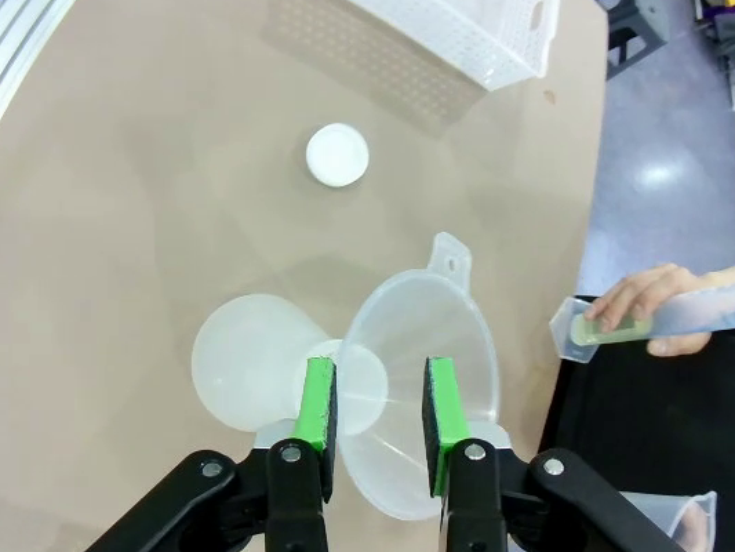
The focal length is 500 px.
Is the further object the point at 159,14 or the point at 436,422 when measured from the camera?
the point at 159,14

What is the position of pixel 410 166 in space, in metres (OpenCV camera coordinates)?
(0.040, -0.102, 0.457)

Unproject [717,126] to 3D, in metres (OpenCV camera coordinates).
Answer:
(2.386, -0.998, 2.685)

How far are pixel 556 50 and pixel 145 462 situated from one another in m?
0.66

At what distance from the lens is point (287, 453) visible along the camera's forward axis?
10.8cm

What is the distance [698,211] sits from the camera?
2402mm

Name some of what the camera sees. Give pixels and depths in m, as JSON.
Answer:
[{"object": "little pale yellow-green solution", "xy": [606, 327], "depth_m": 0.405}]

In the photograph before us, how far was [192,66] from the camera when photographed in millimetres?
368

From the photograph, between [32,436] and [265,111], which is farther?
[265,111]

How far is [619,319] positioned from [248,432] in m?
0.32

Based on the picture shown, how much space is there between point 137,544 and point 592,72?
0.73m

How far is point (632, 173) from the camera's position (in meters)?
2.11

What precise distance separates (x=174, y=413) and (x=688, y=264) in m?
2.71

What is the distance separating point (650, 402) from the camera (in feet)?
1.54

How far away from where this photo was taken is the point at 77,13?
0.32 metres

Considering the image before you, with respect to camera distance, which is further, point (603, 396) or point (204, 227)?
point (603, 396)

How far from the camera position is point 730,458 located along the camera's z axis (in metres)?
0.38

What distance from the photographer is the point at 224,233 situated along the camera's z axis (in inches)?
14.71
